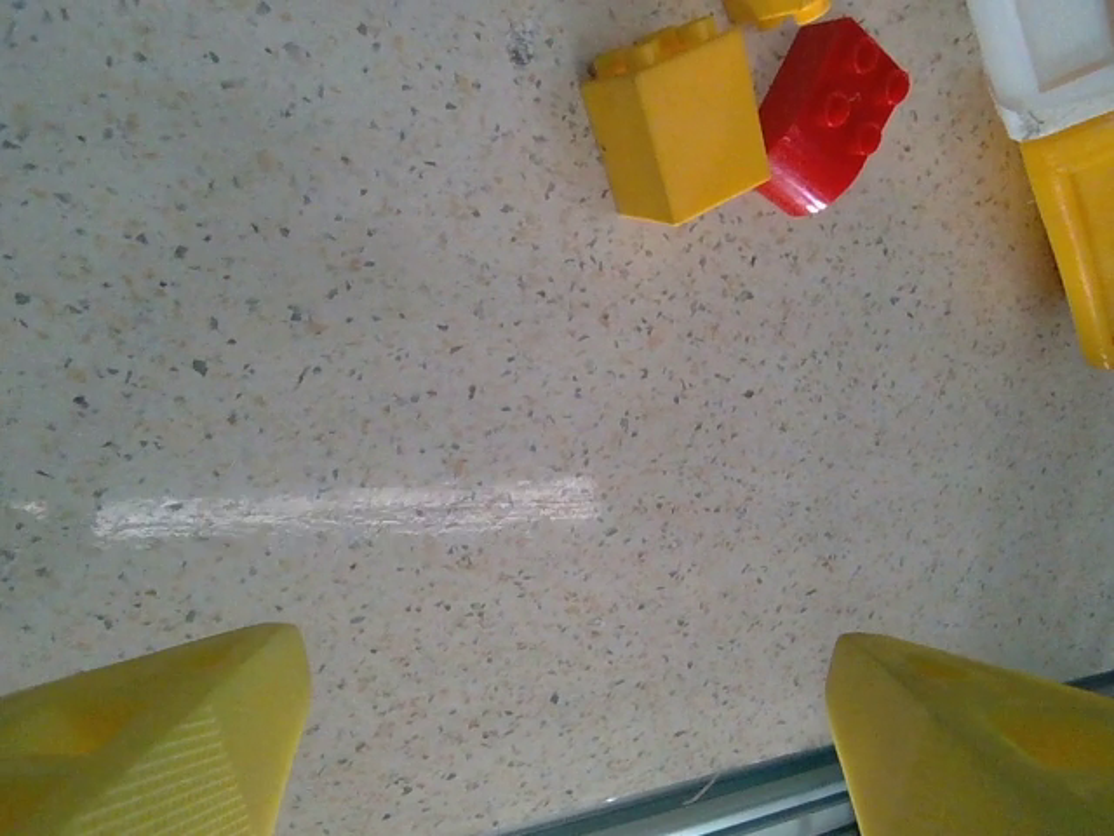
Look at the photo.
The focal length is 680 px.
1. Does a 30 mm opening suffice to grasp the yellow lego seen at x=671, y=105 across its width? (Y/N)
N.
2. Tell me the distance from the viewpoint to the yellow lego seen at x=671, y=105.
Approx. 164 mm.
